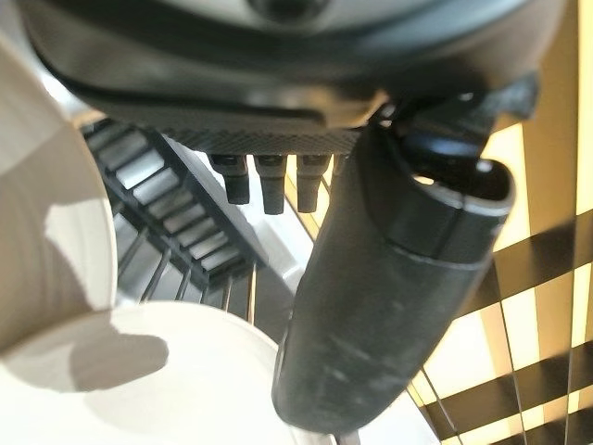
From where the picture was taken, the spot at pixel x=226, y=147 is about 4 inches away.
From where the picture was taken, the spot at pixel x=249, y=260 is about 12 inches away.
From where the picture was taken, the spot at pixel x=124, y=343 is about 6 inches away.
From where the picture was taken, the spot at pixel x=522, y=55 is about 2 inches away.
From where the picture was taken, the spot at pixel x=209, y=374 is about 8 inches away.
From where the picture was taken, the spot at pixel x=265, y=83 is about 2 inches away.
